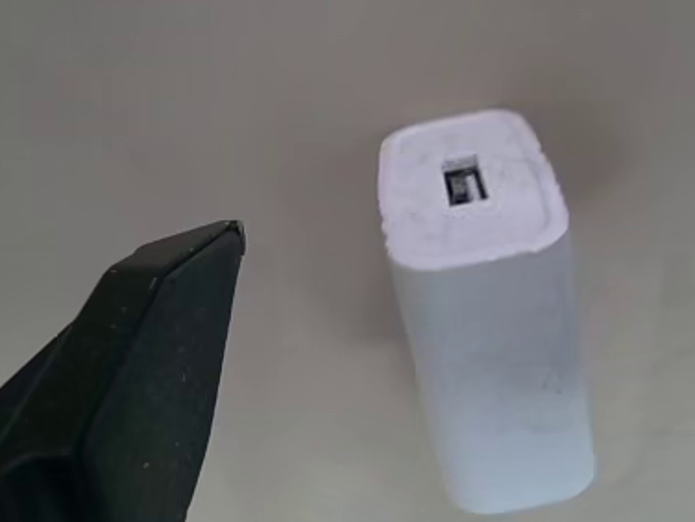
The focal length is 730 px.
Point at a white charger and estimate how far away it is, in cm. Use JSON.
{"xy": [485, 310], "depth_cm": 9.5}
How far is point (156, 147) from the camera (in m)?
0.115
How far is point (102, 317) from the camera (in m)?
0.069
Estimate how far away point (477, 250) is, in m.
0.092
